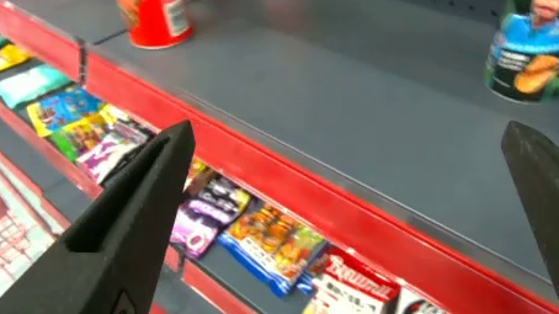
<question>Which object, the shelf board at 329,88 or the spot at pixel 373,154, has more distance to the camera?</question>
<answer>The farther one is the shelf board at 329,88.</answer>
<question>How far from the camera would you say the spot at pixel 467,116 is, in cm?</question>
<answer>About 32.1 cm.</answer>
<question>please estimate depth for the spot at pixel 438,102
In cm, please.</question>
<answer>Depth: 33.7 cm.</answer>
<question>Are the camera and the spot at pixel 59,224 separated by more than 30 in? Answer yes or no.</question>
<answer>Yes</answer>
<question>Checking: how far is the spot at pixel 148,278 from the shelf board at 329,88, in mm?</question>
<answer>They're about 289 mm apart.</answer>
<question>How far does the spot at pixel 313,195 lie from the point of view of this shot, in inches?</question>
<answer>Close to 11.4 in.</answer>
